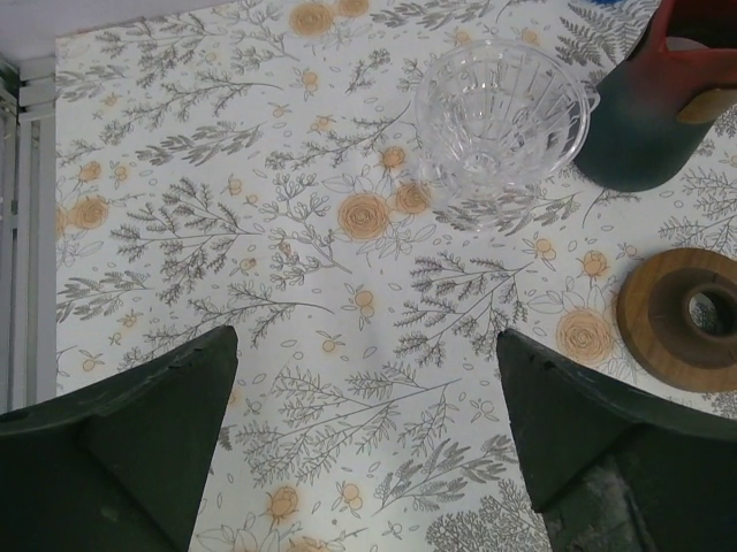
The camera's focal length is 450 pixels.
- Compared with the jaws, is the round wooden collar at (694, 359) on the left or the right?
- Right.
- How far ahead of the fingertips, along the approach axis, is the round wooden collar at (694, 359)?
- 6.8 cm.
